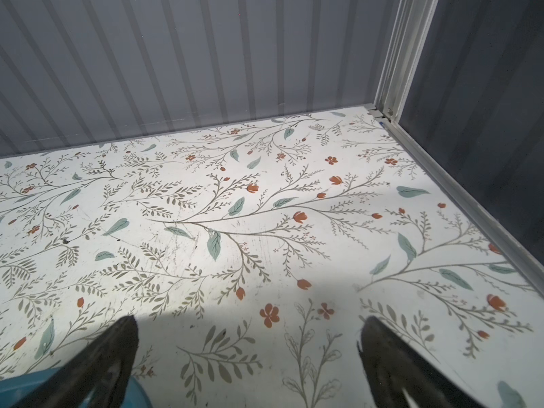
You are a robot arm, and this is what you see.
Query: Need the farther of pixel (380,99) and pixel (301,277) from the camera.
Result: Pixel (380,99) sits farther back.
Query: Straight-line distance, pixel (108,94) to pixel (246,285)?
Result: I'd say 415 mm.
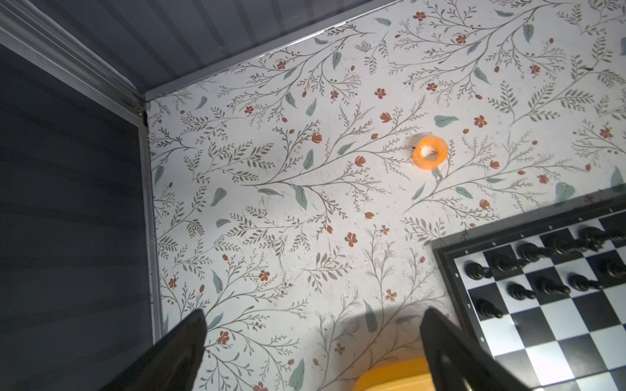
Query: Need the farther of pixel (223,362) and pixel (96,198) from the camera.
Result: Pixel (96,198) sits farther back.
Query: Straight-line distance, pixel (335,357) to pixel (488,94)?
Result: I'd say 390 mm.
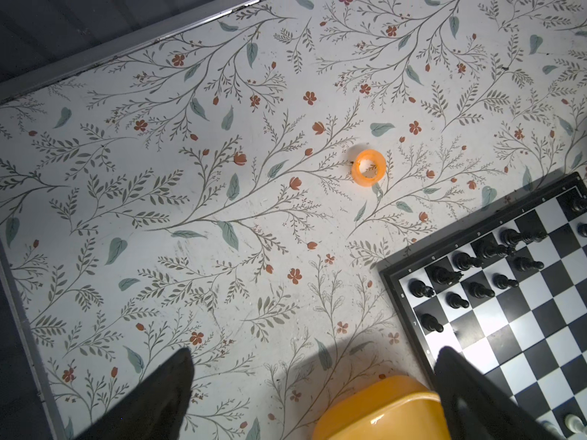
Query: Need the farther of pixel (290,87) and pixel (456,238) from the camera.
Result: Pixel (290,87) sits farther back.
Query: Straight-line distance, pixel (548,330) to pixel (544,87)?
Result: I'd say 299 mm.
